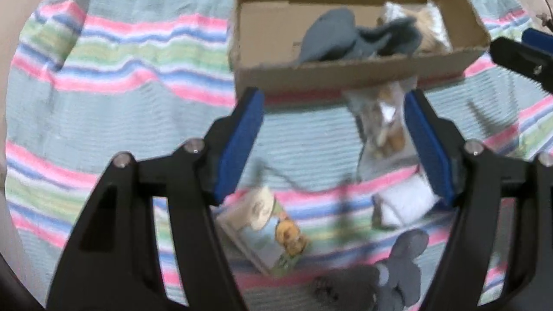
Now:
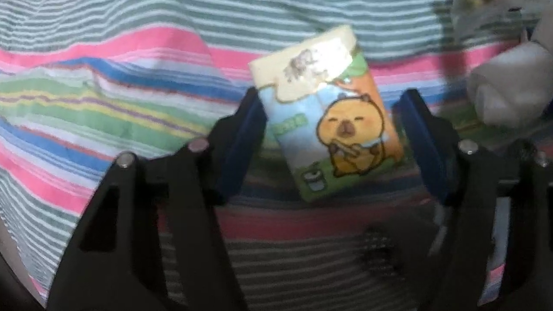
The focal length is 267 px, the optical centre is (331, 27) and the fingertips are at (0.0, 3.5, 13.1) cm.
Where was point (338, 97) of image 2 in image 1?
[279, 221]
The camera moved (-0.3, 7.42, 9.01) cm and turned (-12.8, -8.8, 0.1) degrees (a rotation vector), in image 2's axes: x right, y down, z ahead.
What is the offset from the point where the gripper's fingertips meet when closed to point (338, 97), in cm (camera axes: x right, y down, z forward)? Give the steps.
Match in image 1: (279, 221)
Lens distortion: too large to triangulate
Estimated depth ≈ 9.7 cm
Right of the camera = (x − centre x) × depth / focal length = (338 − 331) × 9.7 / 267 = 0.3 cm
Down from the camera = (y − centre y) × depth / focal length = (97 − 27) × 9.7 / 267 = 2.5 cm
Offset = (right, down, depth) − fingertips = (0.3, 2.5, 9.7) − (0.0, 3.5, 13.1) = (0.3, -1.0, -3.4) cm
Between the fingers? maybe
